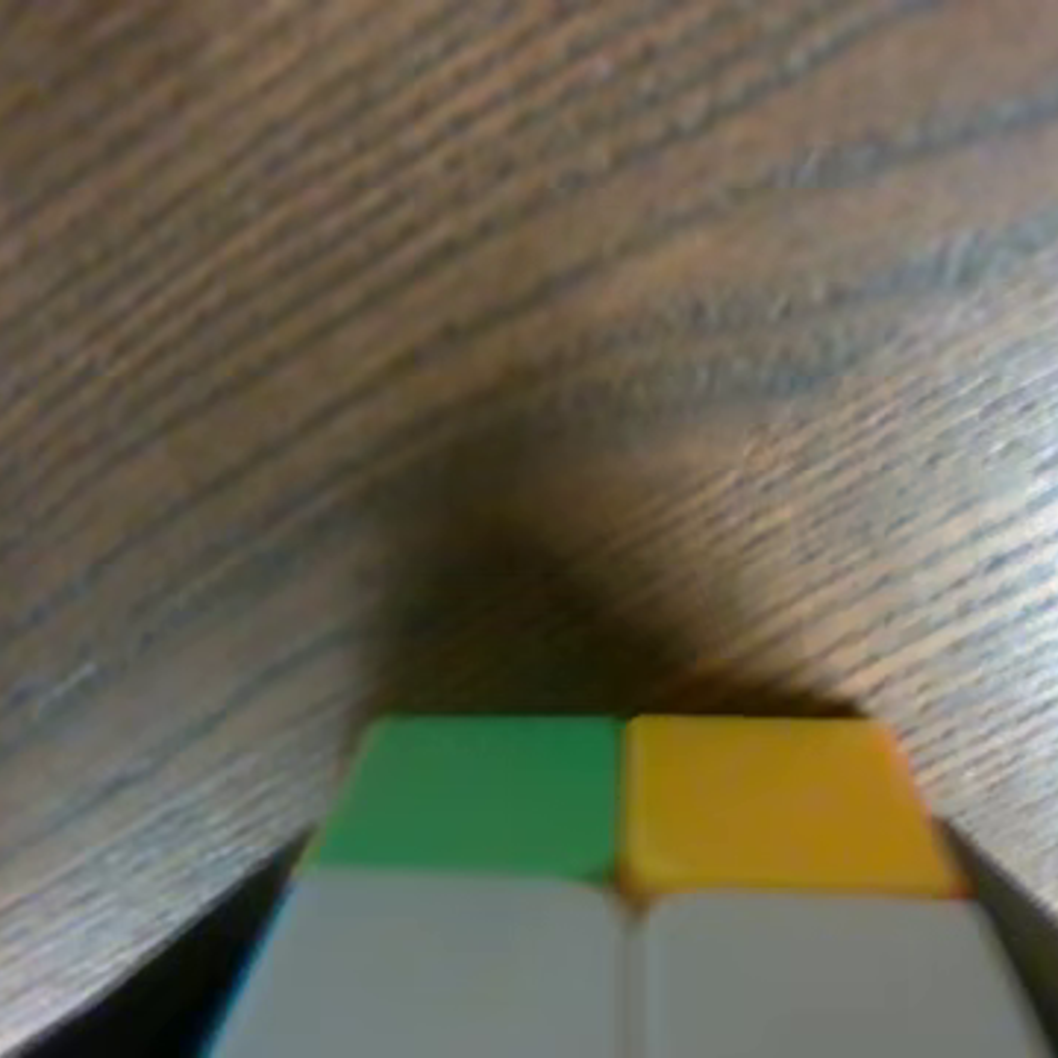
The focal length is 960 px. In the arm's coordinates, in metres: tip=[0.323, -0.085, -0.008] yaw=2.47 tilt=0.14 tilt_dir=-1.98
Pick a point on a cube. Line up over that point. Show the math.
Cube: at (768, 803)
Going straight down, the gripper lands at: (593, 851)
Offset right in the image ≈ 0.015 m
Offset up in the image ≈ 0.015 m
Image right, in the arm's axes = (cos(yaw), sin(yaw)) = (cos(2.47), sin(2.47)) = (-0.783, 0.622)
Image up, in the arm's axes = (-sin(yaw), cos(yaw)) = (-0.622, -0.783)
Move = offset right × image right + offset up × image up = 0.015 × (-0.783, 0.622) + 0.015 × (-0.622, -0.783) = (-0.021, -0.002) m
Goal = tip + move = (0.323, -0.085) + (-0.021, -0.002) = (0.302, -0.087) m
Length of the move = √((-0.021)² + (-0.002)²) = 0.021 m
Already lined up (within 0.02 m)? 0.021 ≥ 0.02, so no
